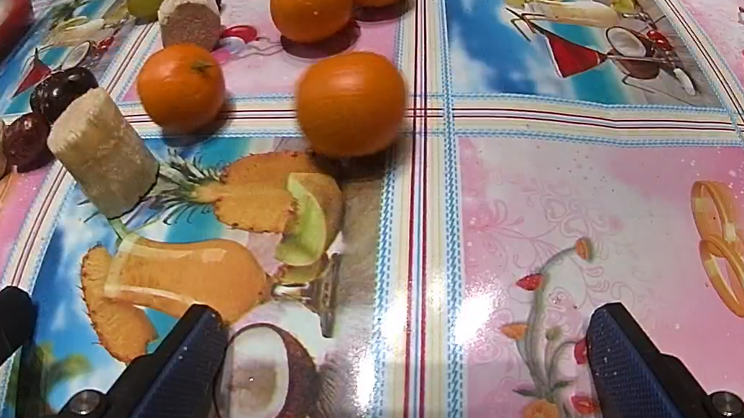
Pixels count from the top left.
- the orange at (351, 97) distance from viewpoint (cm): 12.4
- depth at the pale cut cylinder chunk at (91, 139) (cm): 11.5
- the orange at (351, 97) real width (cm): 3.3
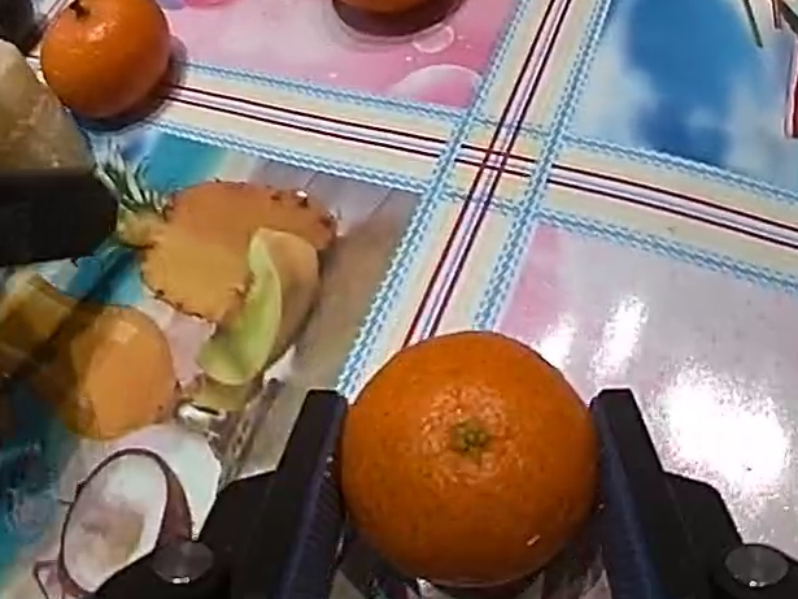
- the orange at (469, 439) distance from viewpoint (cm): 9.8
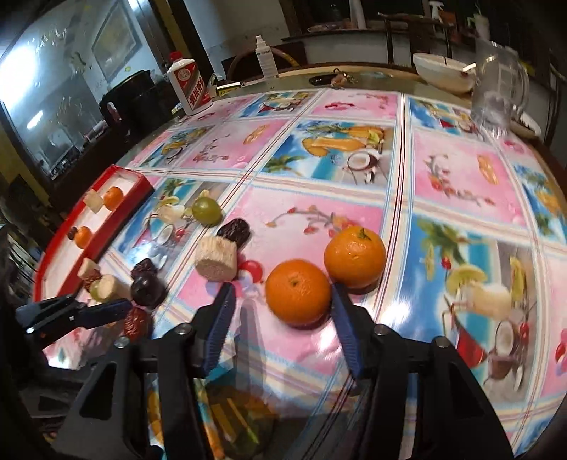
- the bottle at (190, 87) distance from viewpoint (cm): 40.4
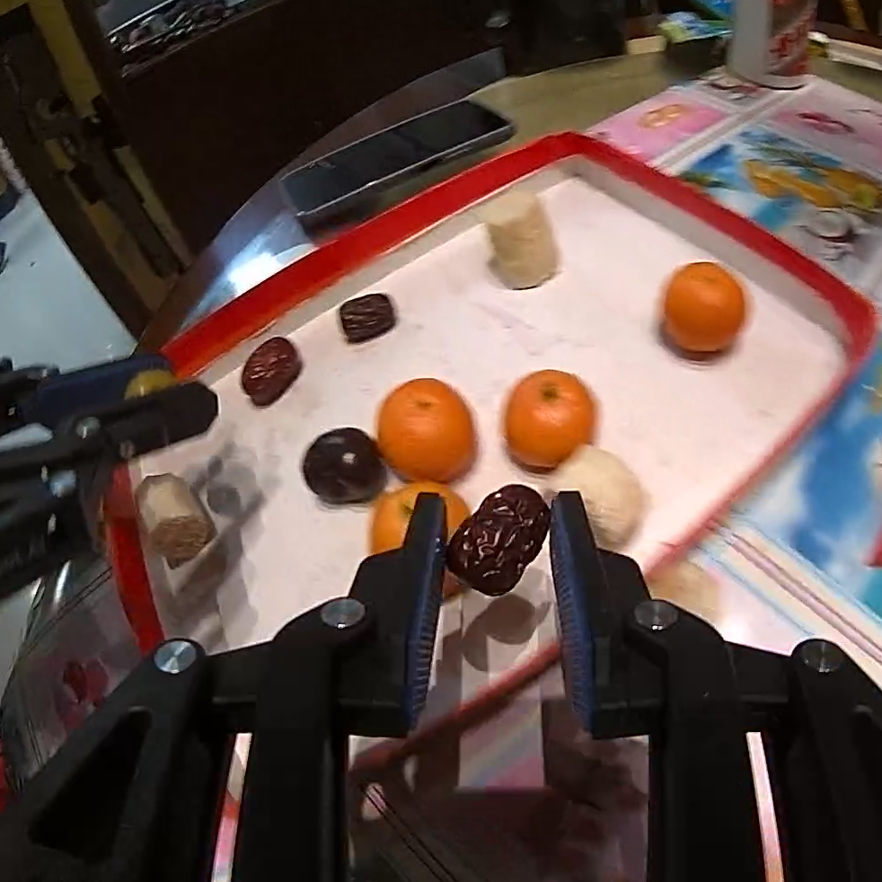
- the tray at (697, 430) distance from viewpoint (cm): 19.6
